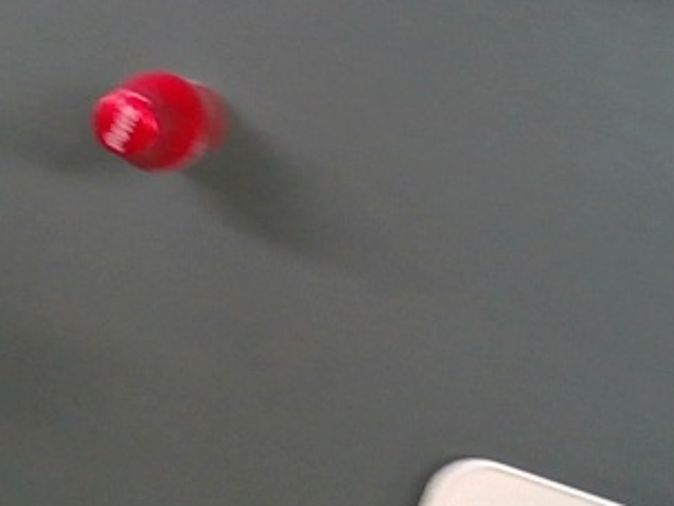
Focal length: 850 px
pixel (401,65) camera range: 21.2 inches.
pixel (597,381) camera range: 22.7 inches.
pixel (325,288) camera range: 22.0 inches.
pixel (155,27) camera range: 20.7 inches.
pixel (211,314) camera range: 21.9 inches.
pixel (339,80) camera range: 21.2 inches.
